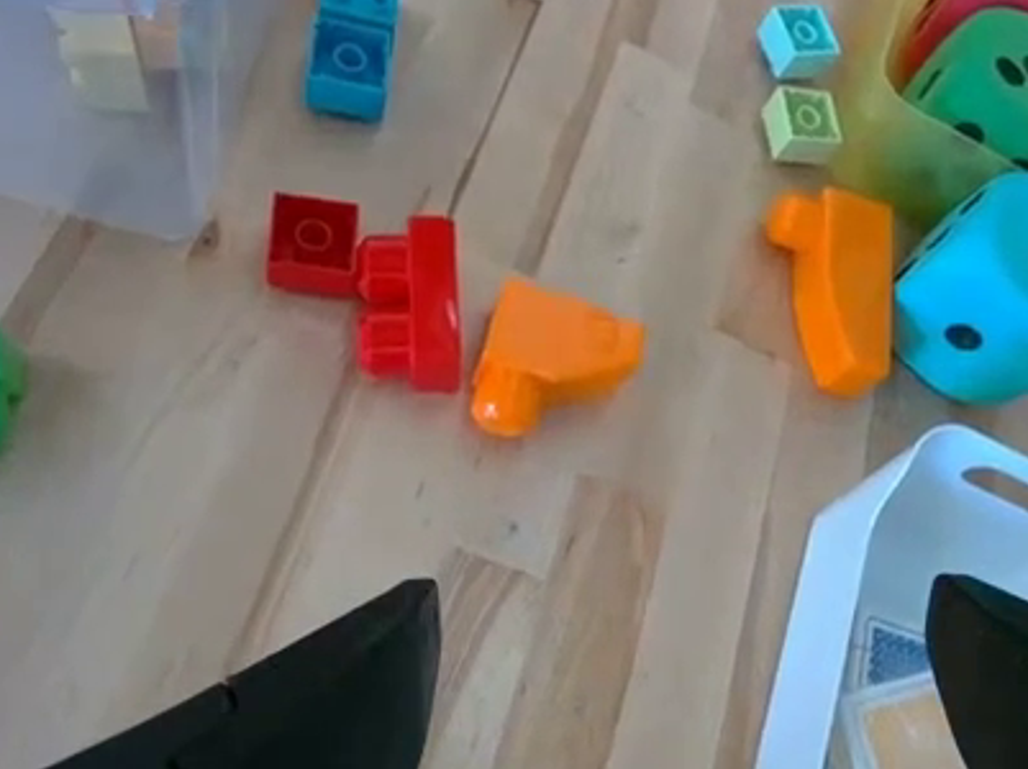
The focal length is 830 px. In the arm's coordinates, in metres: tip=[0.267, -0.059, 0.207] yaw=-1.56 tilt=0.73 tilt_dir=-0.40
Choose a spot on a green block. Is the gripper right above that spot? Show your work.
Green block: pixel (798, 114)
Spot straight below the gripper: (445, 689)
Offset right in the image ≈ 0.160 m
Offset up in the image ≈ 0.287 m
Image right, in the arm's axes = (cos(yaw), sin(yaw)) = (cos(-1.56), sin(-1.56)) = (0.011, -1.000)
Image up, in the arm's axes = (-sin(yaw), cos(yaw)) = (1.000, 0.011)
Move = offset right * image right + offset up * image up = 0.160 * (0.011, -1.000) + 0.287 * (1.000, 0.011) = (0.289, -0.157) m
Goal = tip + move = (0.267, -0.059) + (0.289, -0.157) = (0.556, -0.216) m
Length of the move = sqrt(0.289^2 + (-0.157)^2) = 0.329 m
Lined up (within 0.02 m)? 0.329 >= 0.02, so no
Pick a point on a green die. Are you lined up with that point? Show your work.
Green die: pixel (1003, 83)
Spot straight below the gripper: (445, 689)
Offset right in the image ≈ 0.237 m
Offset up in the image ≈ 0.279 m
Image right, in the arm's axes = (cos(yaw), sin(yaw)) = (cos(-1.56), sin(-1.56)) = (0.011, -1.000)
Image up, in the arm's axes = (-sin(yaw), cos(yaw)) = (1.000, 0.011)
Move = offset right * image right + offset up * image up = 0.237 * (0.011, -1.000) + 0.279 * (1.000, 0.011) = (0.282, -0.234) m
Goal = tip + move = (0.267, -0.059) + (0.282, -0.234) = (0.549, -0.293) m
Length of the move = sqrt(0.282^2 + (-0.234)^2) = 0.366 m
Lined up (within 0.02 m)? 0.366 >= 0.02, so no
